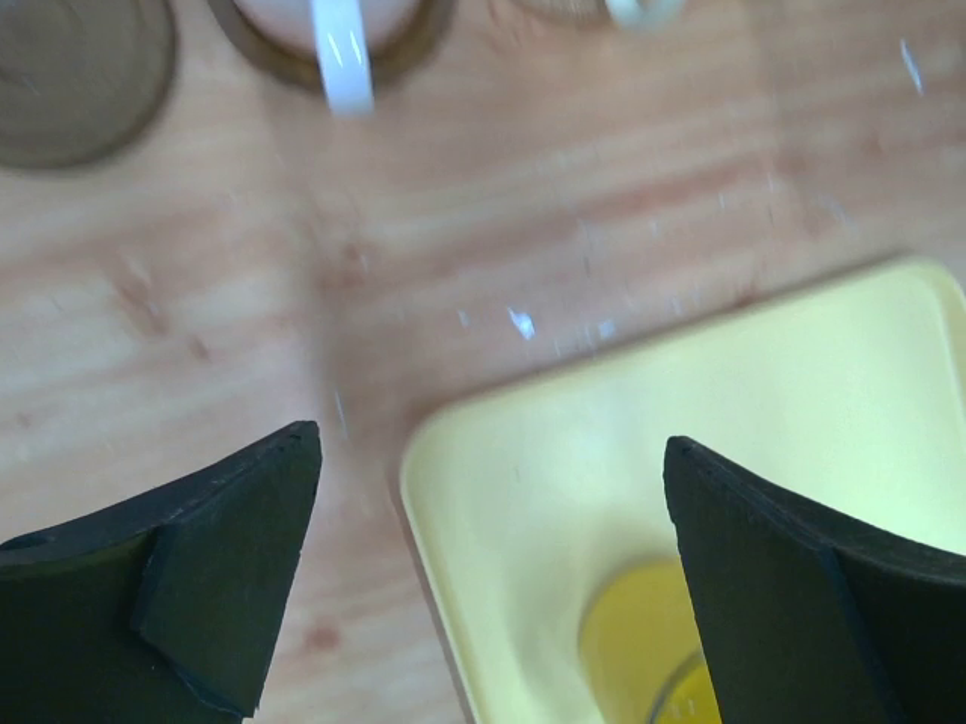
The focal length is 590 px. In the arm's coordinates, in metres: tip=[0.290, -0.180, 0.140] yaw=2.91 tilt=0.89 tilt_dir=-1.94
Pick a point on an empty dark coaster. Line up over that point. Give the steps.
Empty dark coaster: at (61, 77)
Where the gripper would land: (448, 408)
Gap right in the image ≈ -0.161 m
Gap up in the image ≈ 0.131 m
Image right, in the arm's axes = (cos(yaw), sin(yaw)) = (cos(2.91), sin(2.91)) = (-0.973, 0.230)
Image up, in the arm's axes = (-sin(yaw), cos(yaw)) = (-0.230, -0.973)
Move = gap right × image right + gap up × image up = -0.161 × (-0.973, 0.230) + 0.131 × (-0.230, -0.973) = (0.127, -0.164) m
Goal = tip + move = (0.290, -0.180) + (0.127, -0.164) = (0.417, -0.344) m
Length of the move = √(0.127² + (-0.164)²) = 0.207 m
Lined up already (within 0.02 m)? 0.207 ≥ 0.02, so no
